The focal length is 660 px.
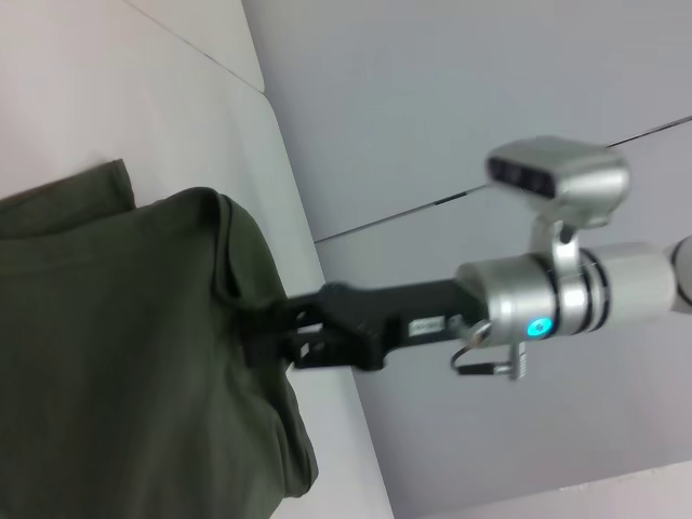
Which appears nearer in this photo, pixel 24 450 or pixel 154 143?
pixel 24 450

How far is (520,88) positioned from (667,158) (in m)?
0.18

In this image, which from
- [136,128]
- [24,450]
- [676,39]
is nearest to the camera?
[24,450]

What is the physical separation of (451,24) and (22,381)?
0.68 meters

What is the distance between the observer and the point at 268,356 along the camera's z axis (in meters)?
0.45

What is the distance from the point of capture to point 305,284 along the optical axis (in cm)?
75.7

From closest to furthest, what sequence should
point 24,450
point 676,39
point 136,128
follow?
point 24,450
point 136,128
point 676,39

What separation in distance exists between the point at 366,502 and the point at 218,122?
43.6 cm

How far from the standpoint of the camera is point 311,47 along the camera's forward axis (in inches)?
33.62

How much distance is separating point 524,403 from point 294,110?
1.538 feet

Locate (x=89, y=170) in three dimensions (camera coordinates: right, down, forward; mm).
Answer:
(-155, -58, 412)

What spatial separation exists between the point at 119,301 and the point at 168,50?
12.18 inches

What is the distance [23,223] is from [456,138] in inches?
22.62

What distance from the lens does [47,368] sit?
0.30 metres

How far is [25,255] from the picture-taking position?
1.082 feet

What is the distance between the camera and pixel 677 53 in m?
0.74

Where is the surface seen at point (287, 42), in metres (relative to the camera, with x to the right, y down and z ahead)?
(-0.067, -0.288, 0.863)

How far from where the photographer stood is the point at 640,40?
74.7 centimetres

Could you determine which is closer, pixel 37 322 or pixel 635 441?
pixel 37 322

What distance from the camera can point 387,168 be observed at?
832mm

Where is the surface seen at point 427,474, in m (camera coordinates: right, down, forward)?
(0.113, 0.266, 0.834)

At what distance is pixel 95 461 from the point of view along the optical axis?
0.978 ft
